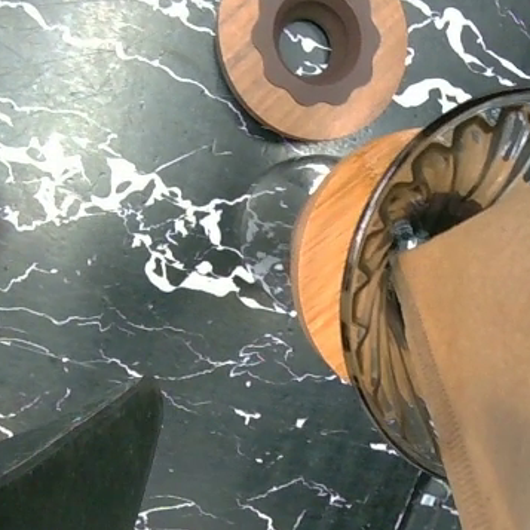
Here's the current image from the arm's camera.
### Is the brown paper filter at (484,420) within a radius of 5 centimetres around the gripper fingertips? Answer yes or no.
Yes

